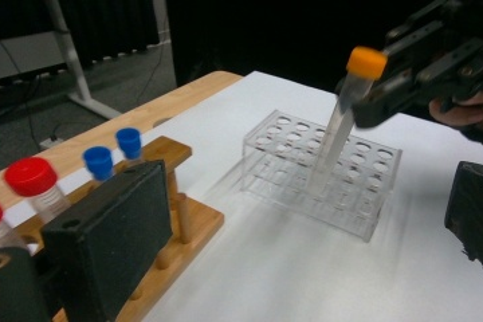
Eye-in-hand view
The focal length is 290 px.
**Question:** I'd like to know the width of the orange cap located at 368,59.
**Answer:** 19 mm.

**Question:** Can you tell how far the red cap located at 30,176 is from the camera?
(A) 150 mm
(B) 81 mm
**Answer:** A

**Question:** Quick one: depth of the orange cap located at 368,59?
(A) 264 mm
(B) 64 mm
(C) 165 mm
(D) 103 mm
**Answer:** C

